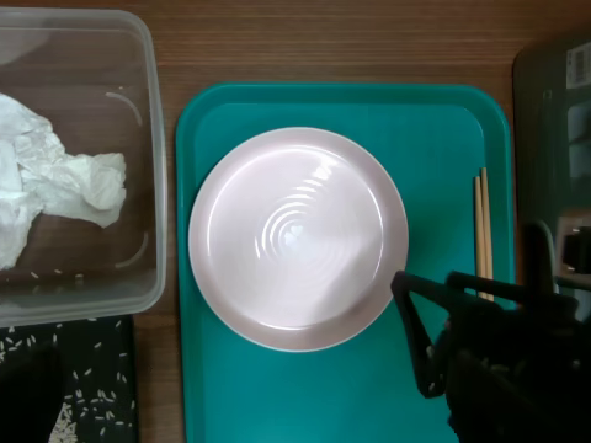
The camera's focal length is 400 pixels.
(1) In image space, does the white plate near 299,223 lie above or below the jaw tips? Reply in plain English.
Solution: The white plate near 299,223 appears above the jaw tips in the camera image.
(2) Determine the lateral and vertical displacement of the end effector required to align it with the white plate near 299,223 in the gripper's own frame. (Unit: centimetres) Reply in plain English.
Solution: It's 3.6 cm to the right and 8.1 cm down in the gripper's frame.
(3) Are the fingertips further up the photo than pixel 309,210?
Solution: No.
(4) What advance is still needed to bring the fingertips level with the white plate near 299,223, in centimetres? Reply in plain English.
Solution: Estimated 24.2 cm.
